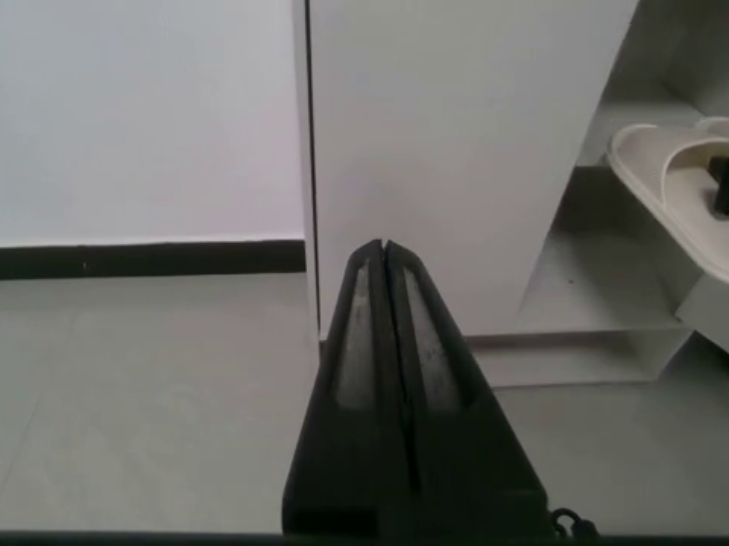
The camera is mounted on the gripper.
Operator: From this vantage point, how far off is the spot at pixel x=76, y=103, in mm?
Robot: 451 millimeters
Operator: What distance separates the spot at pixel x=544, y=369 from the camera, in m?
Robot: 0.54 meters
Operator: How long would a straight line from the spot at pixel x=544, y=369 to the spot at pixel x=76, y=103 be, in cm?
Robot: 54 centimeters
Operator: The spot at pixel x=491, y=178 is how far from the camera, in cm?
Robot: 33 centimeters
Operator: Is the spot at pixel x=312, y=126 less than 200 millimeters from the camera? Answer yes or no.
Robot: no
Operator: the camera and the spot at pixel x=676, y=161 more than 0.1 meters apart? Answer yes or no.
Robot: yes
